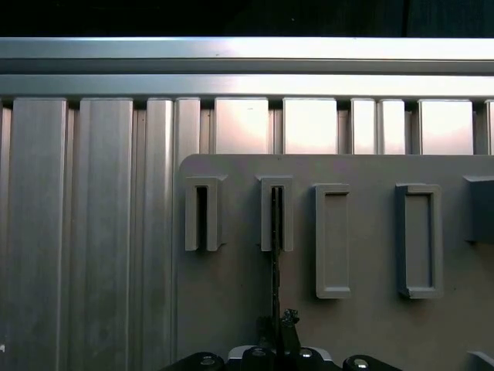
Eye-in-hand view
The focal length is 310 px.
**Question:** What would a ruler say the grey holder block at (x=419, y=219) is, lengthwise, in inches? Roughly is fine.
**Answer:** 2 inches

